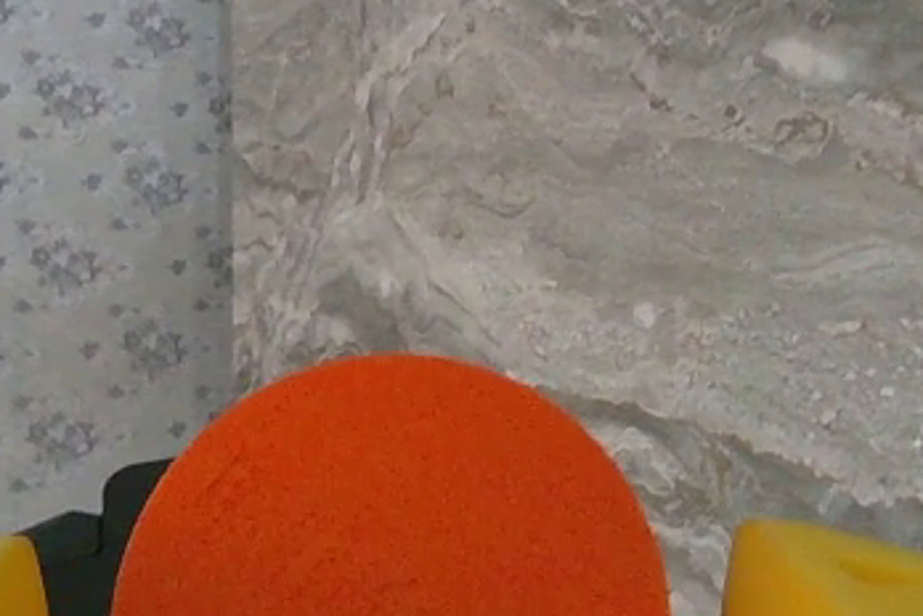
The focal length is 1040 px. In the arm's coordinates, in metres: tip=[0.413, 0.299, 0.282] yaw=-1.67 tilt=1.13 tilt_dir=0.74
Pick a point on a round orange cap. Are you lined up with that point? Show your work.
Round orange cap: pixel (393, 598)
Spot straight below the gripper: (384, 579)
Offset right in the picture ≈ 0.002 m
Offset up in the picture ≈ -0.001 m
Picture right, in the arm's axes = (cos(yaw), sin(yaw)) = (cos(-1.67), sin(-1.67)) = (-0.099, -0.995)
Picture up, in the arm's axes = (-sin(yaw), cos(yaw)) = (0.995, -0.099)
Move = offset right · picture right + offset up · picture up = 0.002 · (-0.099, -0.995) + (-0.001) · (0.995, -0.099) = (-0.001, -0.002) m
New position = tip + move = (0.413, 0.299) + (-0.001, -0.002) = (0.412, 0.297) m
Length of the move = √((-0.001)² + (-0.002)²) = 0.002 m
Lined up (within 0.02 m)? 0.002 < 0.02, so yes
